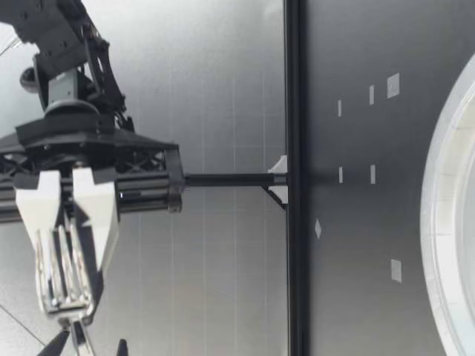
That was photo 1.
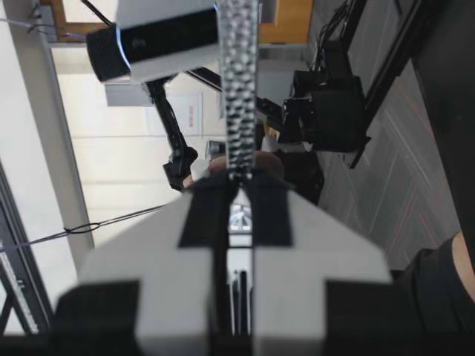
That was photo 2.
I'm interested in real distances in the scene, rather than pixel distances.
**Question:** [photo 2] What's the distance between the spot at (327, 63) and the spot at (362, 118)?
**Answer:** 141 mm

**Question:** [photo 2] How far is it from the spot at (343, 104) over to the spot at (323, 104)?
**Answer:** 34 mm

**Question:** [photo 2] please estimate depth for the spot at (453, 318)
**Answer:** 797 mm

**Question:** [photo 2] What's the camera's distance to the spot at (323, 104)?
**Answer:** 812 mm

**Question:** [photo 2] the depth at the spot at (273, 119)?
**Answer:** 846 mm

